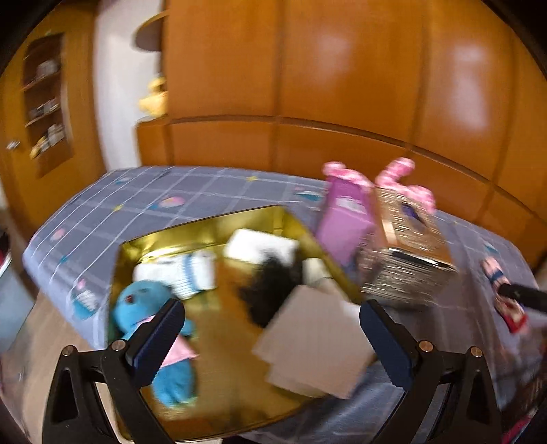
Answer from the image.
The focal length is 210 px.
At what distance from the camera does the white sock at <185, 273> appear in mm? 230 mm, roughly.
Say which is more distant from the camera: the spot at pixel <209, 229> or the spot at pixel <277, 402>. I think the spot at pixel <209, 229>.
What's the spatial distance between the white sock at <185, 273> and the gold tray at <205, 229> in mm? 104 mm
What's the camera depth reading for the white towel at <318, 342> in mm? 166 mm, roughly.
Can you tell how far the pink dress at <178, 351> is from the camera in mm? Depth: 176 mm.
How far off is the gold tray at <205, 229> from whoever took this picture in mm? 318 mm, roughly.
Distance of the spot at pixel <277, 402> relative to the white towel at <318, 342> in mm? 79 mm
